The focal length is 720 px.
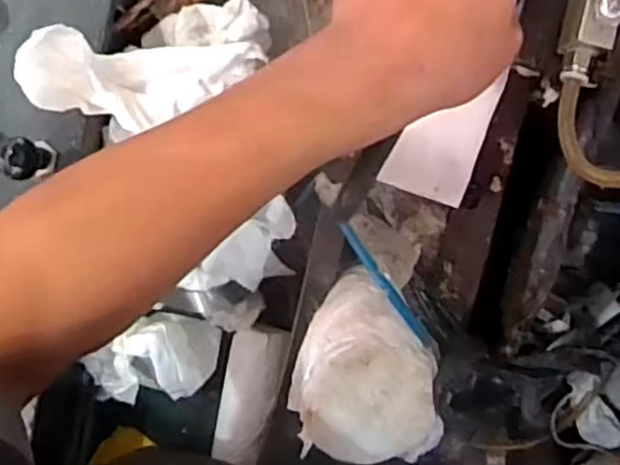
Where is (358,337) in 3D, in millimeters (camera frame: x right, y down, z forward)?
(27, 59, 404)

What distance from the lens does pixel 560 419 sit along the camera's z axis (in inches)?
25.74

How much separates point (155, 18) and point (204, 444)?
317mm

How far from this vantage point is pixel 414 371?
15.61 inches

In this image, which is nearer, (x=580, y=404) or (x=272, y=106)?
(x=272, y=106)

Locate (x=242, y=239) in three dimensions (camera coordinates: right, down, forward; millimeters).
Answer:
(-44, 5, 475)

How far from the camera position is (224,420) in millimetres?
539

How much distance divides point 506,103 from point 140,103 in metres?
0.227

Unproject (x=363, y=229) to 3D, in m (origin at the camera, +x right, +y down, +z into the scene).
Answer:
(0.031, -0.002, 0.423)

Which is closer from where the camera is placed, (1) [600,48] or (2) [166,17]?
(1) [600,48]

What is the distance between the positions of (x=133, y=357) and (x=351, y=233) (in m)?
0.201

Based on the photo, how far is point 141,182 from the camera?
0.289 metres

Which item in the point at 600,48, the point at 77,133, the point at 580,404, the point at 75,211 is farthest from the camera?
the point at 580,404

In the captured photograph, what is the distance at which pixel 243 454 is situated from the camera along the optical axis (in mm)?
531

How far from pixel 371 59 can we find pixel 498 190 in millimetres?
191

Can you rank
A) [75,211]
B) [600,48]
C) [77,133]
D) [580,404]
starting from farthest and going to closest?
[580,404], [77,133], [600,48], [75,211]

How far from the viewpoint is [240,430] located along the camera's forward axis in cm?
53.2

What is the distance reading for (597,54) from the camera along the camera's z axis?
37.5 cm

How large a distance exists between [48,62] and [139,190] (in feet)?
0.523

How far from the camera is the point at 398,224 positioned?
46.4cm

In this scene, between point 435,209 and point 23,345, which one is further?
point 435,209

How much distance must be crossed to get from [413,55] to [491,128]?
16.9 centimetres

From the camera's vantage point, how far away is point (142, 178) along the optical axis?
289 mm
